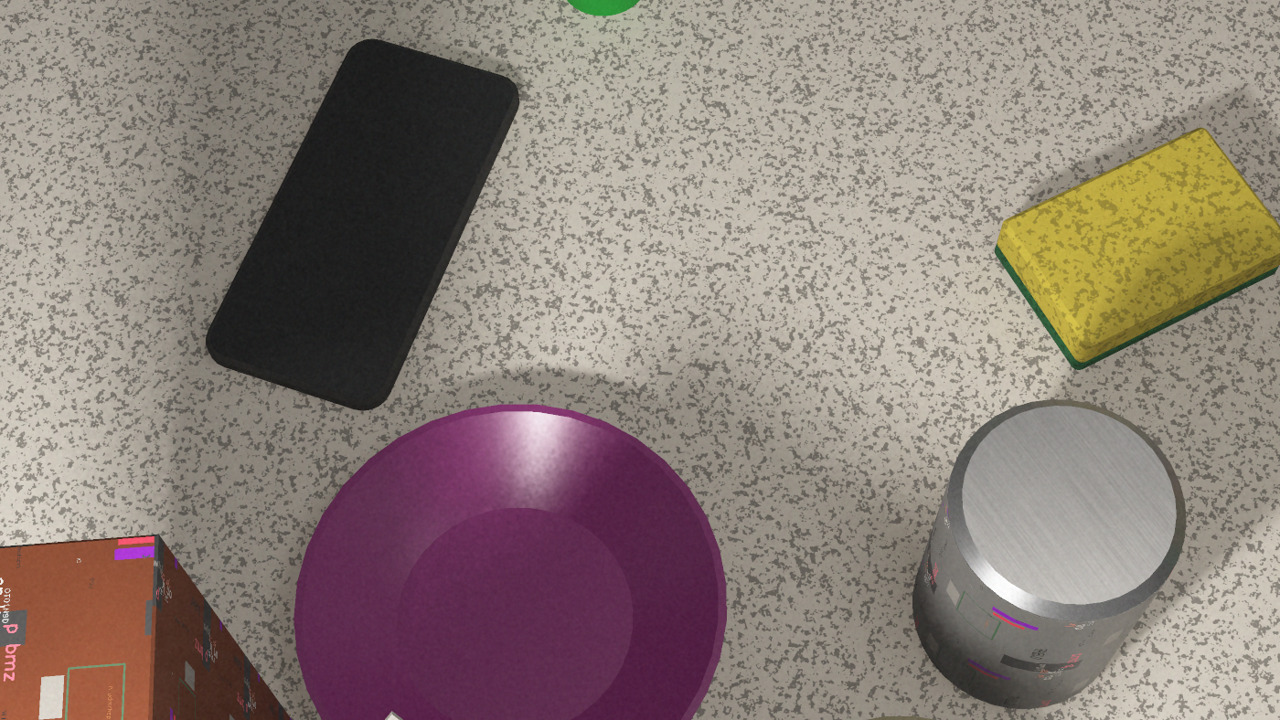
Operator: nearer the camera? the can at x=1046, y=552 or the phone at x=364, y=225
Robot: The can.
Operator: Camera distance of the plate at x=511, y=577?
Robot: 69.9 cm.
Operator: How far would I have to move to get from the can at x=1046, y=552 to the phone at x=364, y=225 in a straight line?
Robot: 31.1 cm.
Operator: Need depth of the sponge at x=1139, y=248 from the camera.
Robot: 72.9 cm.
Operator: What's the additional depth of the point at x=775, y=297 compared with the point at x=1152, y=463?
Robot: 15.1 cm.
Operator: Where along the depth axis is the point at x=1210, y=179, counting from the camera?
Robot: 74.1 cm.
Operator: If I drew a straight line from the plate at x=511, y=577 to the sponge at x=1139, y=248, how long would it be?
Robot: 26.9 cm.
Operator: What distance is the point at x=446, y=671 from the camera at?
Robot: 68.4 cm.
